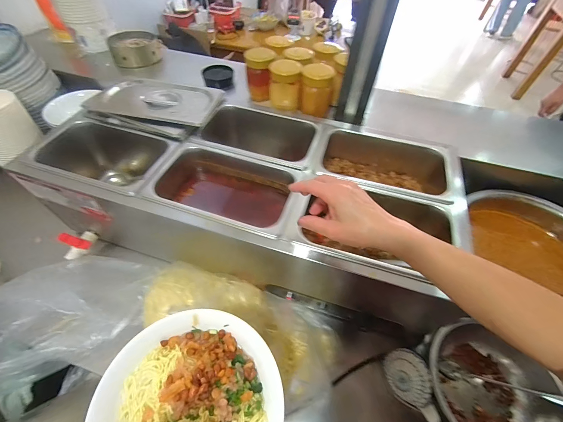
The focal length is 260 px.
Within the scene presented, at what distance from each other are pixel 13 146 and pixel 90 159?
0.21 m

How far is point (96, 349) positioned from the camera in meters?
0.49

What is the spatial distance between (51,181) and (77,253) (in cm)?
18.5

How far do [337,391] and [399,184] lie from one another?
53.6 centimetres

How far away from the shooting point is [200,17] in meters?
1.41

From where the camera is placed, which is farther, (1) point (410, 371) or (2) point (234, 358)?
(1) point (410, 371)

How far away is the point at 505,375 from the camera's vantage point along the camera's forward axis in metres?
0.48

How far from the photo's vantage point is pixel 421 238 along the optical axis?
27.4cm

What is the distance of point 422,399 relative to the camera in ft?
1.46

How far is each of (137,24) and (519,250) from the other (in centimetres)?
175.6

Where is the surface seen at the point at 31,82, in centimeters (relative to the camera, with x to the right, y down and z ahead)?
(-63.6, -32.8, 66.9)

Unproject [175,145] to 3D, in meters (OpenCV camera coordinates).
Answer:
(-0.217, -0.135, 0.539)

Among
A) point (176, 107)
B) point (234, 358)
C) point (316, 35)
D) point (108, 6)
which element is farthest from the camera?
point (316, 35)

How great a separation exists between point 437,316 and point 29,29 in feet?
4.50

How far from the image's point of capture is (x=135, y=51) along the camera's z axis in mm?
750

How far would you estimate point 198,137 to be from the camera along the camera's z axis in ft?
1.81

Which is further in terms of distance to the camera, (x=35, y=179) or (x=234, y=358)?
(x=35, y=179)

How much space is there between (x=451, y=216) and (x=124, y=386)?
51.7cm

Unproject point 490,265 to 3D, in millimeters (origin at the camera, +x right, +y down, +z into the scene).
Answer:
(207, 54, 261)

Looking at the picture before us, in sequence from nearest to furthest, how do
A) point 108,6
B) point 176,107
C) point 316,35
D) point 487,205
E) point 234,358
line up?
point 234,358, point 176,107, point 487,205, point 108,6, point 316,35

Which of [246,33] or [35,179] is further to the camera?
[246,33]

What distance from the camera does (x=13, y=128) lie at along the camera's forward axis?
2.077 ft

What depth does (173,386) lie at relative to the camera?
11.04 inches
